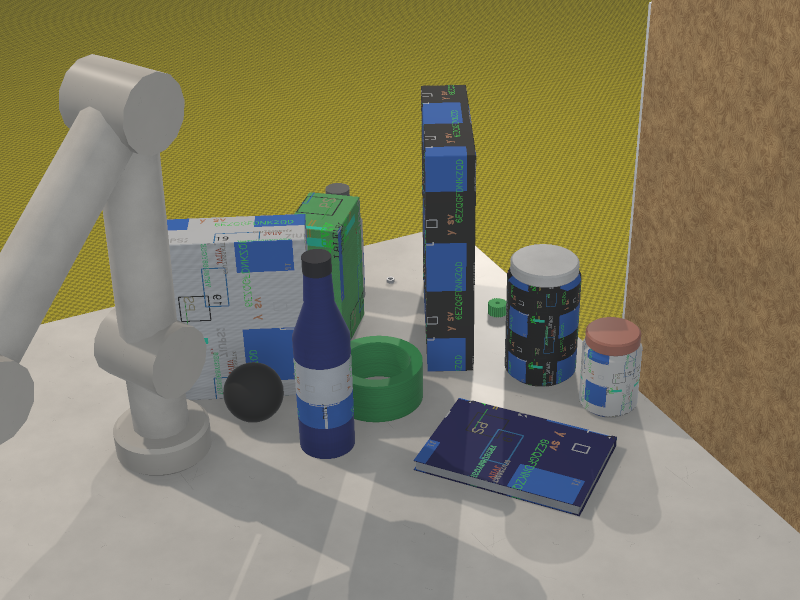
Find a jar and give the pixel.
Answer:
(542,314)

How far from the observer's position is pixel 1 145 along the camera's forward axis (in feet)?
13.01

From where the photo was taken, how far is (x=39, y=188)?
3.632 feet

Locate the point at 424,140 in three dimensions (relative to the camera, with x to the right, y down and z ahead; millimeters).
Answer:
(27, -174, 1367)

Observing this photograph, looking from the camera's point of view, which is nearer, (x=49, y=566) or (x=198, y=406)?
(x=49, y=566)

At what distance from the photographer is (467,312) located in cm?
143.0

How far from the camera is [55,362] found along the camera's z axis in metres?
1.50

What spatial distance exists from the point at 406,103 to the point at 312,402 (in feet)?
9.84

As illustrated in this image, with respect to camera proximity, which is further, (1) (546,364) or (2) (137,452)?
(1) (546,364)

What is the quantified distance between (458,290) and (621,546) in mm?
355

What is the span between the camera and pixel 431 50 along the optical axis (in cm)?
463.5

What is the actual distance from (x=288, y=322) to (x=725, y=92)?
699 millimetres

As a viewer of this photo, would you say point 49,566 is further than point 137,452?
No

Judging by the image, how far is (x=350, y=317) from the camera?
1.52 metres

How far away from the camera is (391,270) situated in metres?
1.68

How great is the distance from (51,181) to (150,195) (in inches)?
4.24

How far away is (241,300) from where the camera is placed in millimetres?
1367

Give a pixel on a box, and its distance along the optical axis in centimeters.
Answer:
[448, 227], 137.4 centimeters

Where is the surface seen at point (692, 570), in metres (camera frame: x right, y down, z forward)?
(0.276, 0.255, 1.179)
